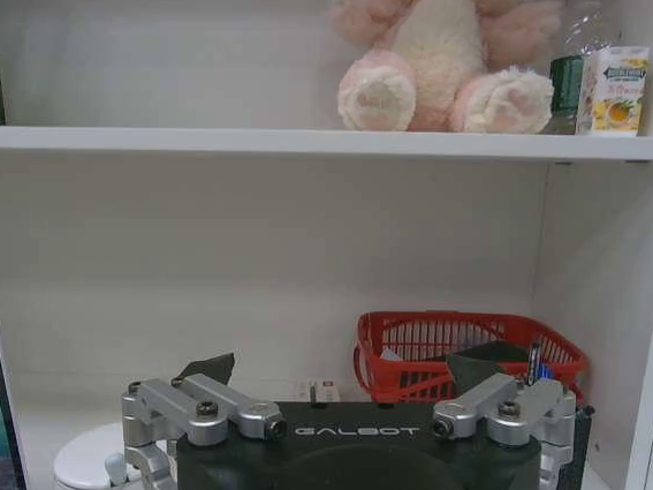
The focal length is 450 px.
Prompt: Let me know the depth of the point at (279, 15). Report lengths in m. Number only.
Response: 0.593

Prompt: What distance separates the point at (369, 205) from the point at (610, 166)? Report lengths in m. Number only.
Response: 0.288

Prompt: For this image, determine the depth of the point at (630, 125). Report lengths in m. Number only.
Response: 0.417

Prompt: Is the point at (23, 249) out past 0.4 m from the camera? True or false?
Response: true

Prompt: Q: distance between the point at (256, 213) and the point at (23, 249)? Report lengths in m. Number only.
Response: 0.350

Prompt: Find the depth of the point at (256, 213). Report lengths in m. Number only.
Response: 0.637

Prompt: Which sits closer to the camera, the point at (369, 205) or the point at (610, 166), in this frame?
Response: point at (610, 166)

